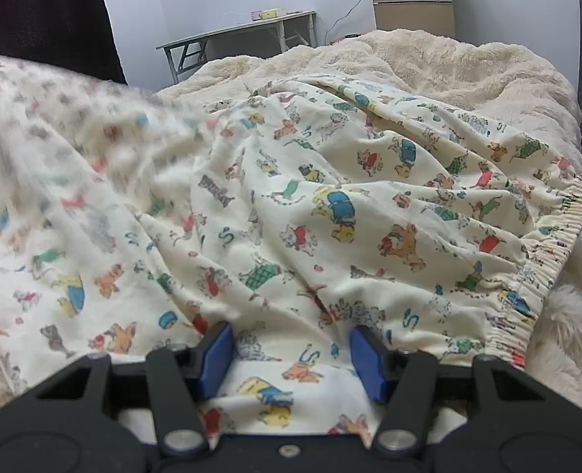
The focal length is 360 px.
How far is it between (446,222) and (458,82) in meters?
0.63

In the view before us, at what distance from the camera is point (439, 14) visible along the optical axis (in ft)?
4.29

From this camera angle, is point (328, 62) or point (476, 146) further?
point (328, 62)

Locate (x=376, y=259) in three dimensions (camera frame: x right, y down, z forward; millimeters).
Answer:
(35, 9, 144)

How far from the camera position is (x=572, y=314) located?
0.16 m

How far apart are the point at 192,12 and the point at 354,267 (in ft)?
9.55

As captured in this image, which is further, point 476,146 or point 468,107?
point 468,107

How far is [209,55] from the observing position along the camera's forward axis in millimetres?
2473

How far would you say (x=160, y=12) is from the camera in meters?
2.40

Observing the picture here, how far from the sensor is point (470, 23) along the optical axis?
60.41 inches

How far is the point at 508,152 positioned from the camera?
0.693 ft

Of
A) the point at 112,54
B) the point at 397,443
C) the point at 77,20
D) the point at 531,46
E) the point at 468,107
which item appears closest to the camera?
the point at 397,443

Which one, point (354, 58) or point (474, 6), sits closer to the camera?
point (354, 58)

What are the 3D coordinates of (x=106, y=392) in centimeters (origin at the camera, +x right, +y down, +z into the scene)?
(-4.0, 3.4, 6.7)

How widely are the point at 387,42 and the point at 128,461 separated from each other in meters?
0.83

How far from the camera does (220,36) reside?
7.252ft

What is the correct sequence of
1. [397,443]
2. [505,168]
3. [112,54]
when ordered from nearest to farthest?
[397,443]
[505,168]
[112,54]

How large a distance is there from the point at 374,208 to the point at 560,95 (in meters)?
0.65

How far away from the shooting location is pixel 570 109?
50.7cm

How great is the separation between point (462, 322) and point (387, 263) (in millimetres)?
39

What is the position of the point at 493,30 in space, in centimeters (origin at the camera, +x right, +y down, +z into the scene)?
(107.9, -111.8, 149.1)

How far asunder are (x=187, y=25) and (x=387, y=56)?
238.3cm

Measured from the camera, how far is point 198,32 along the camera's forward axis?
2422mm
